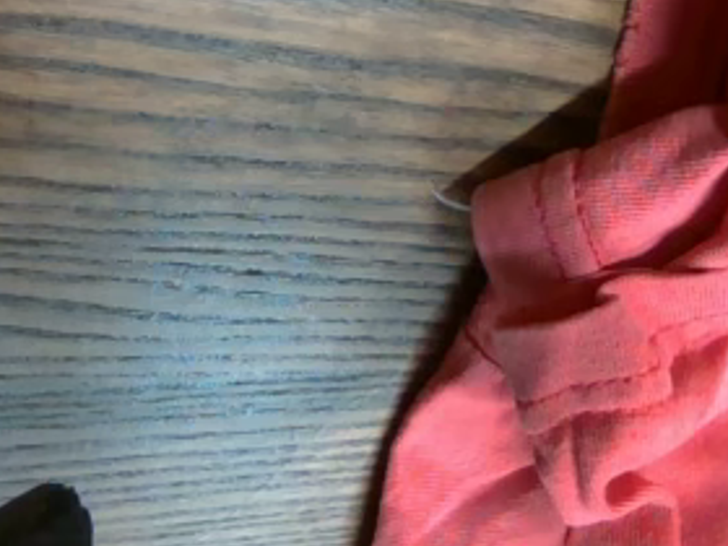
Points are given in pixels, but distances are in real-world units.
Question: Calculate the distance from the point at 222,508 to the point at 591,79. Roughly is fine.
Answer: Around 10 cm.

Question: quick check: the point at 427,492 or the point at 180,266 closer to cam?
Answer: The point at 180,266.

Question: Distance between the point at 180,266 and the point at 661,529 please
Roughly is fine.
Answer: Around 9 cm.

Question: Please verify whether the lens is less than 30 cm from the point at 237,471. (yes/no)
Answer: Yes.

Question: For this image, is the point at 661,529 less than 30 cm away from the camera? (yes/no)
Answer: Yes.

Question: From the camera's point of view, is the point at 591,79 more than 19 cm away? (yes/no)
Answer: No.

